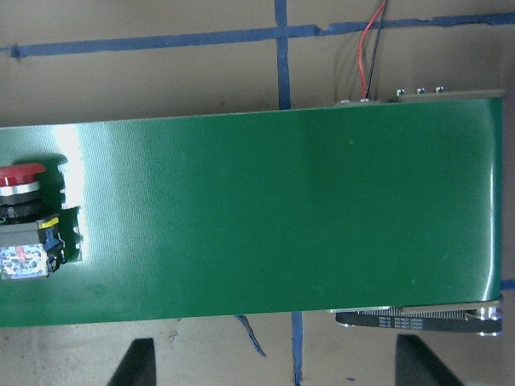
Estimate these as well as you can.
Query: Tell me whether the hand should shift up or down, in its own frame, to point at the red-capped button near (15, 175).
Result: Up.
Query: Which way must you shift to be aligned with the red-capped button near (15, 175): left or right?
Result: Left.
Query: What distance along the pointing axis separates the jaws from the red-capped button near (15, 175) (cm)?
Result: 12.3 cm.
